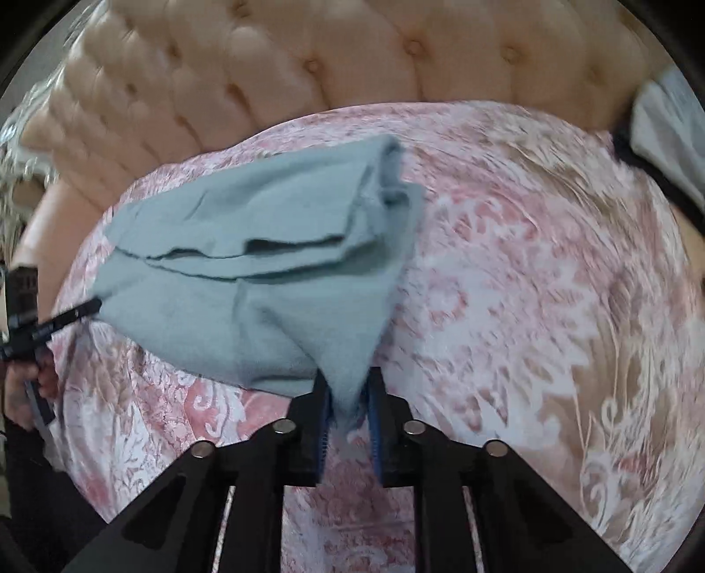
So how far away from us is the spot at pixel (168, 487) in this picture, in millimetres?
~50 millimetres
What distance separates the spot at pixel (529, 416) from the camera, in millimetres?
~107 millimetres
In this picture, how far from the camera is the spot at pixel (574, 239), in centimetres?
~14.1 centimetres
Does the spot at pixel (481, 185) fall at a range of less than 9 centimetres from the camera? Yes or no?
No
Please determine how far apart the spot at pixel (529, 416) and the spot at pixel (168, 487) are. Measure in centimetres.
~15.3 centimetres
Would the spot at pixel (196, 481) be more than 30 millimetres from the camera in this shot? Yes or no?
Yes
